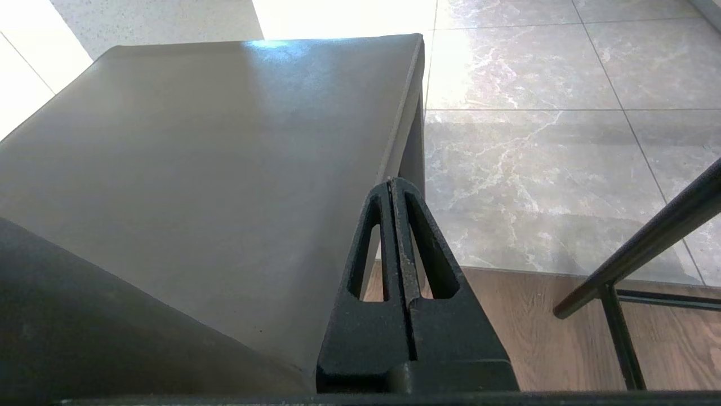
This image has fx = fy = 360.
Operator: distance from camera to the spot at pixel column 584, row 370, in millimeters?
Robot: 686
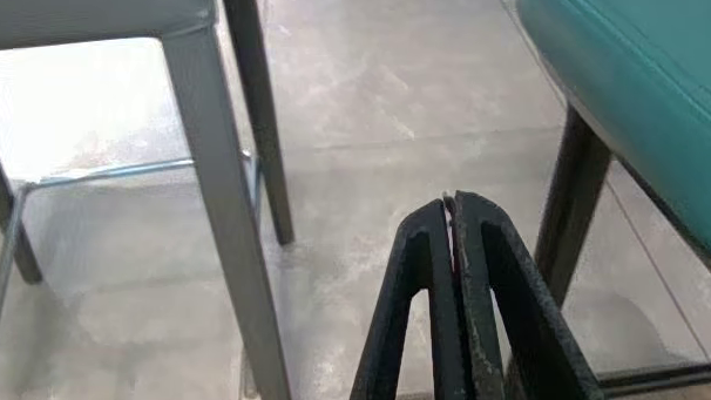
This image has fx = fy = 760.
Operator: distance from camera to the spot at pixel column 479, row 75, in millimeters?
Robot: 1641
